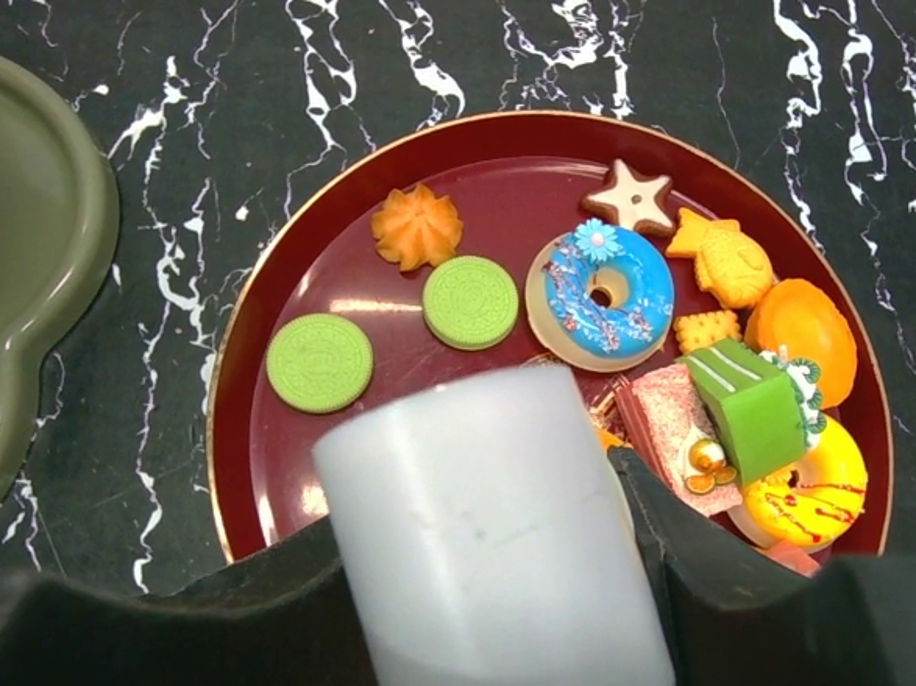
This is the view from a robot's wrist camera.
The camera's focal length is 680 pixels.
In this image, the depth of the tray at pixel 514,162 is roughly 34cm.
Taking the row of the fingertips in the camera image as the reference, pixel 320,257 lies above it.
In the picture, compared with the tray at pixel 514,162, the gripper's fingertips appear lower.
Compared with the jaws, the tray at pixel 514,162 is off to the left.
